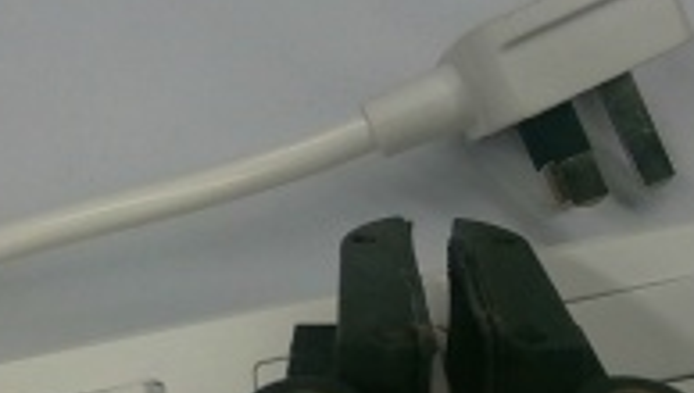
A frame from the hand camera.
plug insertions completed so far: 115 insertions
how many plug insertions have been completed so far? 115 insertions
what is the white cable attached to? a white plug
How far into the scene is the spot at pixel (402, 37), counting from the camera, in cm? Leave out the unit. 16.4
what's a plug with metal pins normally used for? it connects an electrical device to a wall socket for power.
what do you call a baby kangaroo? a joey
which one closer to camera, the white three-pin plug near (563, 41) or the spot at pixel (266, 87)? white three-pin plug near (563, 41)
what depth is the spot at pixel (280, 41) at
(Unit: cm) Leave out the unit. 17.0
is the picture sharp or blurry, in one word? blurry
